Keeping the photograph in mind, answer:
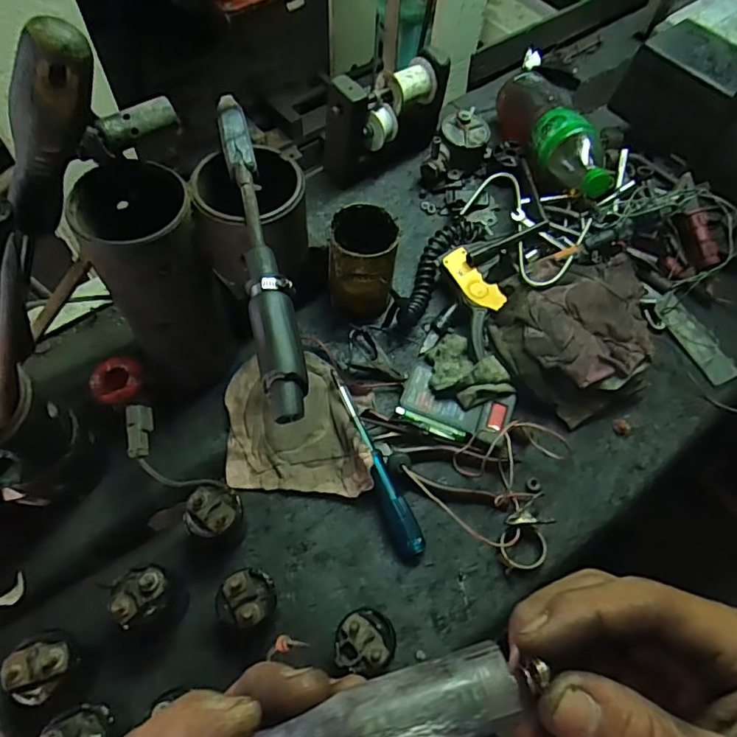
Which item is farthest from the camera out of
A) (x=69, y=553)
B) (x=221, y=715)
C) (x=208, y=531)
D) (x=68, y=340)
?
(x=68, y=340)

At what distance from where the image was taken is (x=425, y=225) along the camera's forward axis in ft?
2.375

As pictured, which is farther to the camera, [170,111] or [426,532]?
[426,532]

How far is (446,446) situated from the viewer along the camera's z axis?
56.2cm

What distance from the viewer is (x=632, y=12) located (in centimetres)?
99.3

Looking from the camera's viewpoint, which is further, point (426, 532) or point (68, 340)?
point (68, 340)

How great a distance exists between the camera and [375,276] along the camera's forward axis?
569mm

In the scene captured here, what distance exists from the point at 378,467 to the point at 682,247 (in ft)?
1.595

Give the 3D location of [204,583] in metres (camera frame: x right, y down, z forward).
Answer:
(-0.155, 0.202, 0.501)

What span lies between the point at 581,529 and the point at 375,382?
0.868 ft

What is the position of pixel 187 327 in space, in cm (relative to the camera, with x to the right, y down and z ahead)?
(-16.3, -3.7, 47.8)

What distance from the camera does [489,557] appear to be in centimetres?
52.7

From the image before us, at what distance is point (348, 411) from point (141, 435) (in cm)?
19.8

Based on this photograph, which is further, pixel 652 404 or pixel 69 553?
pixel 652 404

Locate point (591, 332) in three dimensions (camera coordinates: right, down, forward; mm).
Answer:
(248, -40, 592)

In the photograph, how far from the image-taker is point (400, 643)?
0.488 meters

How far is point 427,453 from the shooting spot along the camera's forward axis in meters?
0.566

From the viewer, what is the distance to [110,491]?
0.525 meters

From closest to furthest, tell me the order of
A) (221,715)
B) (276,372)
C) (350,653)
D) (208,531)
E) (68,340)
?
(221,715) < (276,372) < (350,653) < (208,531) < (68,340)

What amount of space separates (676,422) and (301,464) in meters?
0.424

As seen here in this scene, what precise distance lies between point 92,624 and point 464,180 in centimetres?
70.0

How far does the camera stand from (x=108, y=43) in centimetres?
218.8

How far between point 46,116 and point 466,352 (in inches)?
18.22
